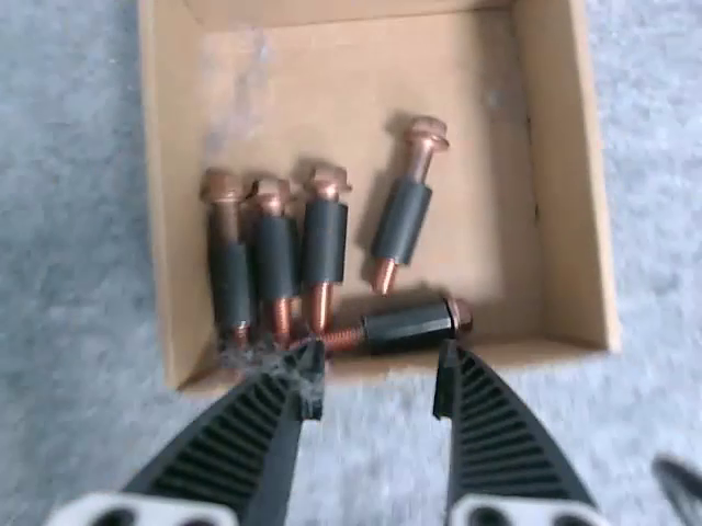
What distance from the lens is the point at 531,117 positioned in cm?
22.7

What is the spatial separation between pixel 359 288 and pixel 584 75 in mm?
122

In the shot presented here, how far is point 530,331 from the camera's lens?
218mm

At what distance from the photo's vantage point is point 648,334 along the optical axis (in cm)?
22.3

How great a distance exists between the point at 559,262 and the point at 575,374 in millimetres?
54

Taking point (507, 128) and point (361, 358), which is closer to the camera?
point (361, 358)

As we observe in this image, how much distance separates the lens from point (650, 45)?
0.236m

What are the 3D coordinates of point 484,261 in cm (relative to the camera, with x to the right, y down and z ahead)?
(5.4, -0.1, 22.4)

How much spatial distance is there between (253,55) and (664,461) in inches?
10.30

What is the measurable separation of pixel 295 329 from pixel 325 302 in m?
0.017

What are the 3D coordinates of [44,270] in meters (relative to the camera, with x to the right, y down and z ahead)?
(-0.145, 0.003, 0.224)

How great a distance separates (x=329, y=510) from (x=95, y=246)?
157 mm

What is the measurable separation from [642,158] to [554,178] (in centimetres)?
5.6

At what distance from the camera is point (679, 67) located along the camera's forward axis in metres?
0.235

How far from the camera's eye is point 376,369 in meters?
0.179

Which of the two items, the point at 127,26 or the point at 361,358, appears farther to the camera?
the point at 127,26

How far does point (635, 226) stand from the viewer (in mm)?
227

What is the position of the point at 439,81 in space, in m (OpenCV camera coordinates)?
(0.035, -0.086, 0.234)

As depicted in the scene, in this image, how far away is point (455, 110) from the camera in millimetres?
232

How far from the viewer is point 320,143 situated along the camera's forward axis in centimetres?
23.0
